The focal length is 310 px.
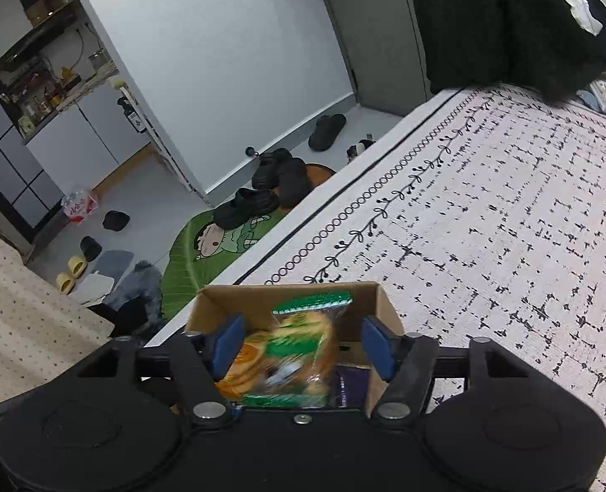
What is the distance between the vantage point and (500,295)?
239 millimetres

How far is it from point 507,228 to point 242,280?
0.300 meters

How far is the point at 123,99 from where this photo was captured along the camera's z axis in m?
1.157

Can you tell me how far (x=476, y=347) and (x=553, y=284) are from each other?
22.7 centimetres

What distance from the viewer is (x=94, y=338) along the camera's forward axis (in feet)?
2.050

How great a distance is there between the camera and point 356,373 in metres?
0.205

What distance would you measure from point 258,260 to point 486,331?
0.260m

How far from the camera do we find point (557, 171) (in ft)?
0.936

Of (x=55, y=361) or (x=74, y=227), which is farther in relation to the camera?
(x=74, y=227)

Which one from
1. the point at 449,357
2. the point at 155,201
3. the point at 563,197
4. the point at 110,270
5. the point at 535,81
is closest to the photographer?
the point at 449,357

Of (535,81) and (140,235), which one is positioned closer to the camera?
(535,81)

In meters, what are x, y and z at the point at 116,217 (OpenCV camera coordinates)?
(-1.033, -0.160, 1.515)

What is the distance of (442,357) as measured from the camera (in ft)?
0.280

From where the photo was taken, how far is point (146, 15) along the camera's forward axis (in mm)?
776

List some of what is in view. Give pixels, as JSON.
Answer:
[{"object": "green biscuit packet", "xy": [302, 338]}]

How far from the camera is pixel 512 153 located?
1.074 feet

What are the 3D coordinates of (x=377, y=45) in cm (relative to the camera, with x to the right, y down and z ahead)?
(31.9, -86.5, 112.9)

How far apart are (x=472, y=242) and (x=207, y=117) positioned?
3.685 feet
